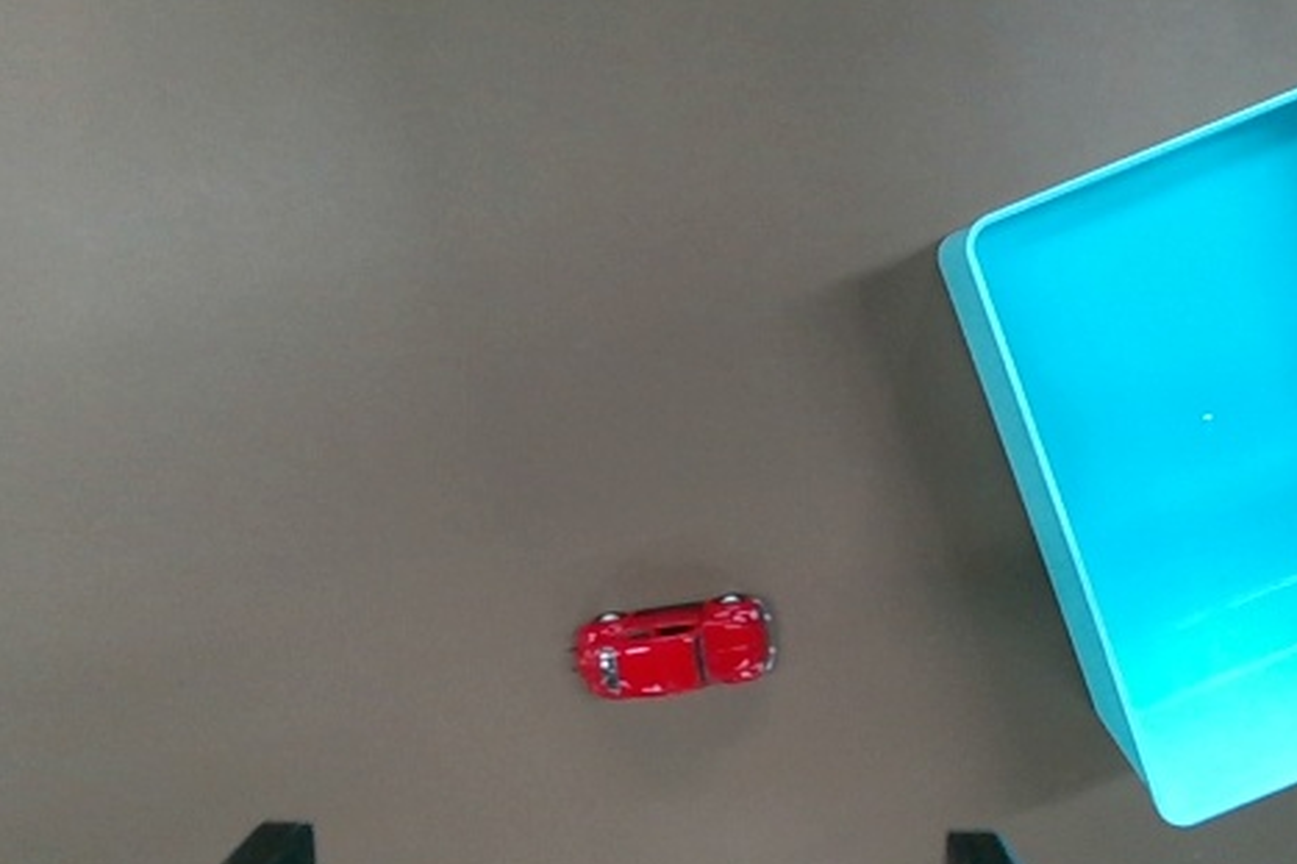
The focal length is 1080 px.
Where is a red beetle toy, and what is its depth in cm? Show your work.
Position in the image: (665, 651)
Endpoints: (576, 663), (771, 634)
Apparent size = sqrt((771 - 576)^2 + (663 - 634)^2) = 197 px
True size: about 9.1 cm
Depth = focal length * true size / apparent size = 1080 * 9.1 / 197 = 49.9 cm
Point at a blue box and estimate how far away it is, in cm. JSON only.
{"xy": [1256, 340], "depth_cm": 51.9}
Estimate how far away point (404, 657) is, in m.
0.505
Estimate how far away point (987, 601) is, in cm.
52.9
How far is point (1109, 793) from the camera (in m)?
0.553
